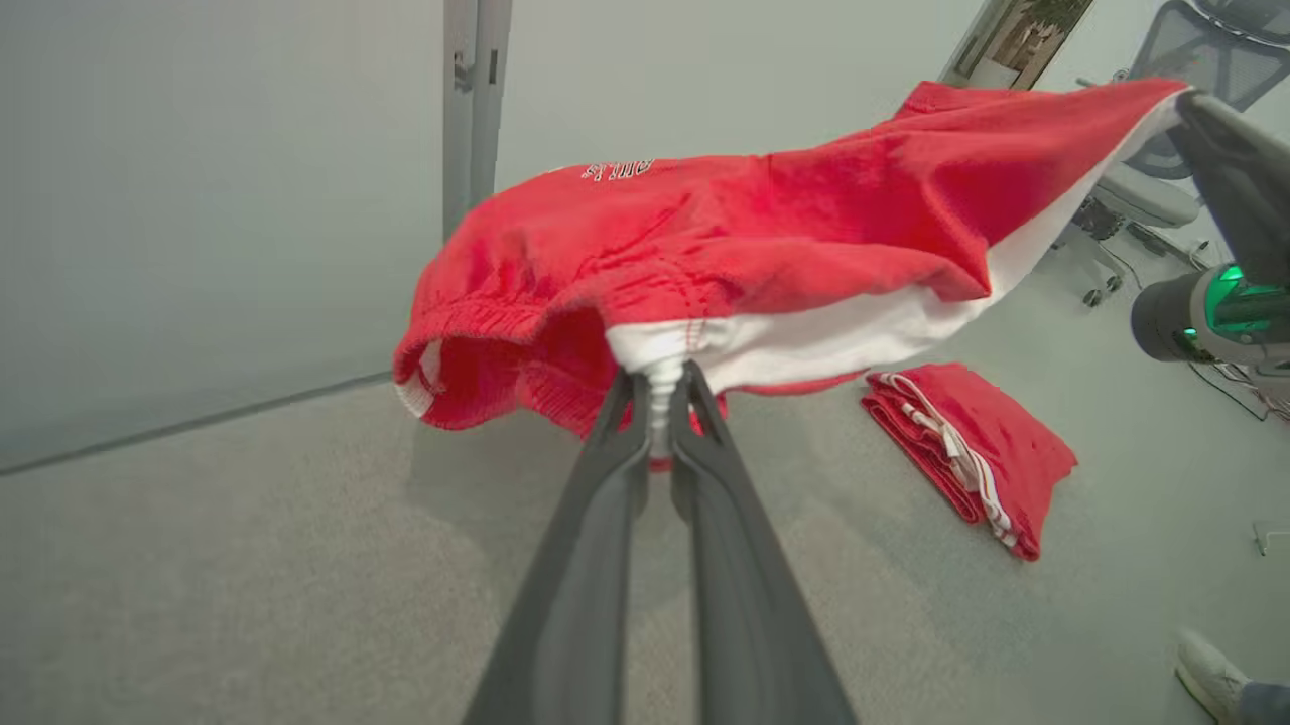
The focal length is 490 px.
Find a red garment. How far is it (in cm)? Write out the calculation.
Pixel: (1023, 451)
Endpoints: (887, 374), (1048, 509)
Size in the image = √((1048 - 887)² + (509 - 374)²) = 210 px
Physical size ≈ 17.6 cm
Depth = focal length × physical size / size in the image = 490 × 17.6 / 210 = 41.1 cm
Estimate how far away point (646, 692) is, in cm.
23.8
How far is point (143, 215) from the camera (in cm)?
39.0
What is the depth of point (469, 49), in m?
0.46
